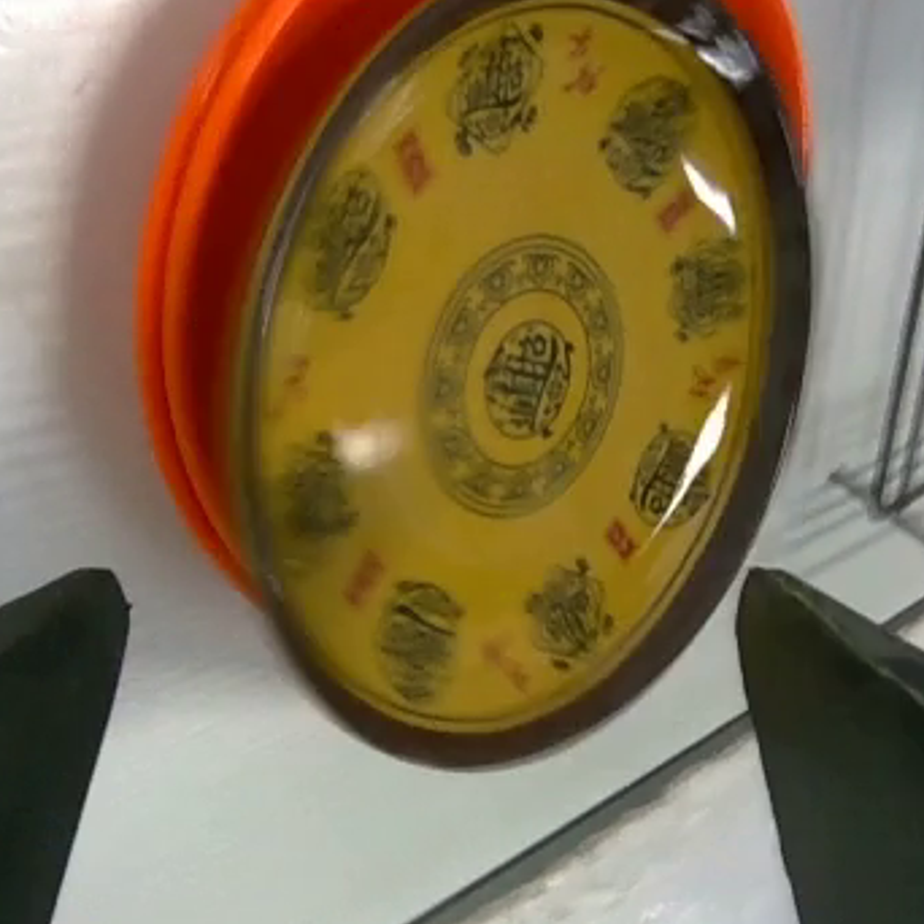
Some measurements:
Q1. Point to a yellow plate, then give the depth in cm. If something is missing from the image, reply "None".
A1. (525,355), 20.0 cm

